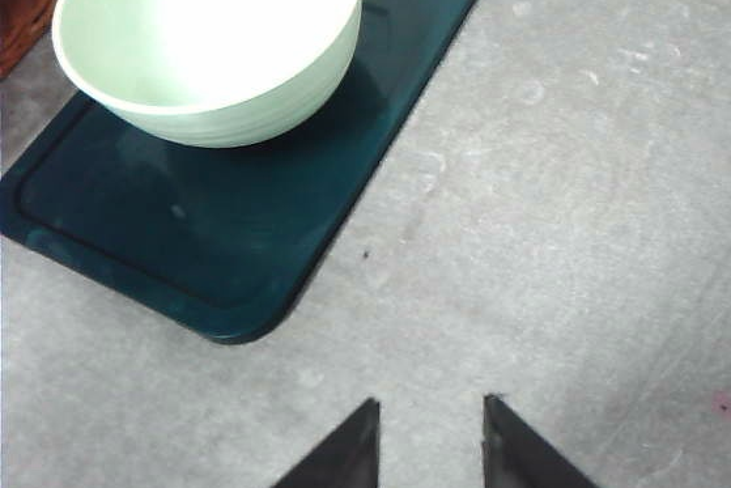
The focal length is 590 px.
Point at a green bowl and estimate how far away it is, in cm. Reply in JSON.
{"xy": [211, 54], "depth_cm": 30.1}
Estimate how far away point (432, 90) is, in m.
0.30
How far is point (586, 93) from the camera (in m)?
0.29
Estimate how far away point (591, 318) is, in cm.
24.6
